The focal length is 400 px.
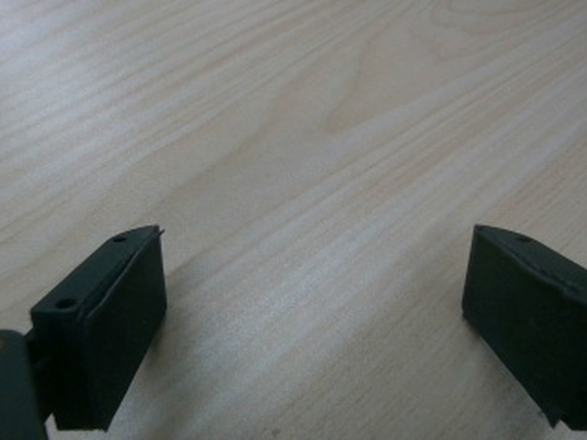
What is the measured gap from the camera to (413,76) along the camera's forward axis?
0.150 m

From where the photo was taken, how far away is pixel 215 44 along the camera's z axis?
0.157 meters

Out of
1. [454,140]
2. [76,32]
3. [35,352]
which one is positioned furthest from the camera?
[76,32]

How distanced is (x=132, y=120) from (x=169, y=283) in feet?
0.208

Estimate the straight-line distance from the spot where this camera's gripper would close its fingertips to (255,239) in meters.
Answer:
0.018

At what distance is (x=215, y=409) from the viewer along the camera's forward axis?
93 mm

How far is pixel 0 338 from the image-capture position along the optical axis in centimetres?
6.0

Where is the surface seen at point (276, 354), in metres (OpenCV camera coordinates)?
(-0.004, 0.034, 0.100)

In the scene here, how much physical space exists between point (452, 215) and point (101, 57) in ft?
0.460

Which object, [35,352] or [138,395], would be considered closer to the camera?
[35,352]

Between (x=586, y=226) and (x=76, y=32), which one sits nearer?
(x=586, y=226)

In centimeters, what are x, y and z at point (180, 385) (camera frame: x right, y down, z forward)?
(-2.7, 4.0, 9.5)

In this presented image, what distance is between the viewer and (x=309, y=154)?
0.131 meters

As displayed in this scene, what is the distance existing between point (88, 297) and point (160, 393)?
4.3cm

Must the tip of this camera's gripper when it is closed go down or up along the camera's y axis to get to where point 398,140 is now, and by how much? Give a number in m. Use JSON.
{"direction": "up", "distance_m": 0.034}

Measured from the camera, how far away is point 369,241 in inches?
4.57

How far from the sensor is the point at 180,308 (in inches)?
4.13

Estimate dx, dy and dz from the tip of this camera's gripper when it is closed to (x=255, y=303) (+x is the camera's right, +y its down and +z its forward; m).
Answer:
(-0.017, 0.015, -0.008)

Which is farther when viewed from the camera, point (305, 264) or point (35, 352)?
point (305, 264)

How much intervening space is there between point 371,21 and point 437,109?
53mm

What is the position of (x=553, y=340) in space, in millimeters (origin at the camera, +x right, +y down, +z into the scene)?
(44, 20, 68)

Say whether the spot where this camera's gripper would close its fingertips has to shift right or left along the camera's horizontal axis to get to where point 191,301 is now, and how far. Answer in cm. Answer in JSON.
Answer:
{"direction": "left", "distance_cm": 3.4}

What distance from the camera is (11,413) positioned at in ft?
0.155

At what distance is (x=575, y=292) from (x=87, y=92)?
15.5 centimetres

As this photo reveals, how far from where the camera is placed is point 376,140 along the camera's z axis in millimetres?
135

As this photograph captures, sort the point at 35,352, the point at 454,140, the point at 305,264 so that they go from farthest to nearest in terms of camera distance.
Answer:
the point at 454,140 → the point at 305,264 → the point at 35,352

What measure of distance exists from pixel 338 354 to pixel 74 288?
0.209 feet
